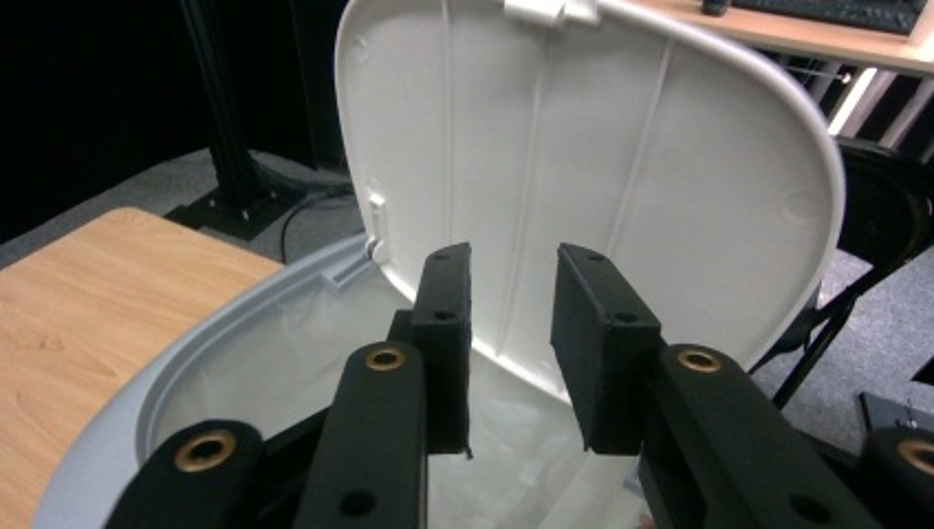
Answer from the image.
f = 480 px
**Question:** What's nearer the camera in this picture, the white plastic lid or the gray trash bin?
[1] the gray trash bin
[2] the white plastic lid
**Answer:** 2

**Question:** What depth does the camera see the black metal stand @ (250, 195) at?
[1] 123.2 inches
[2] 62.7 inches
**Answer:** 2

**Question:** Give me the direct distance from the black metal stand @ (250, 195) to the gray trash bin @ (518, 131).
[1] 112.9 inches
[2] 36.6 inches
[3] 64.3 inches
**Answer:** 3

